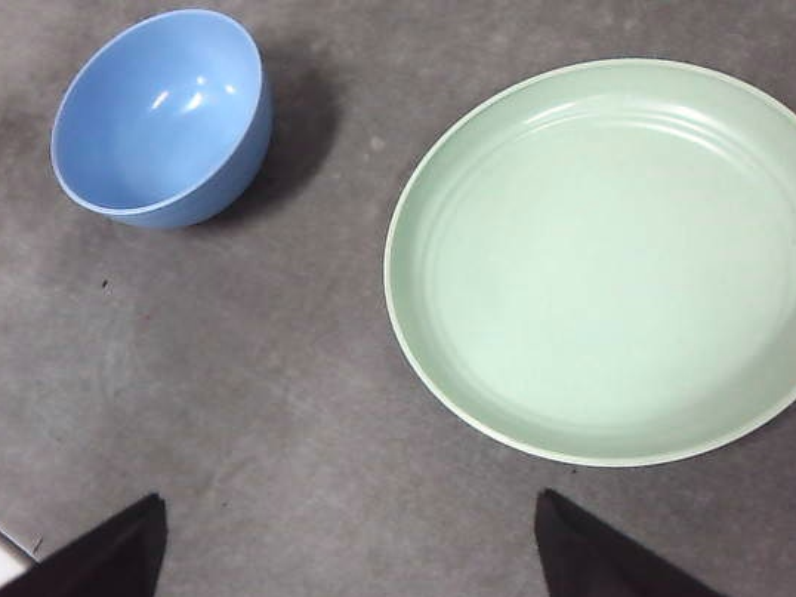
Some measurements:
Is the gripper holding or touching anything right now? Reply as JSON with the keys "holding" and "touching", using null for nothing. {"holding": null, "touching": null}
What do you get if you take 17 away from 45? 28
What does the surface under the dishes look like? It has a mottled, grey-brown look with uneven lighter and darker patches.
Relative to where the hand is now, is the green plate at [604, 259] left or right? I'd say right.
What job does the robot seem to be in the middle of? Possibly picking up or arranging dishes
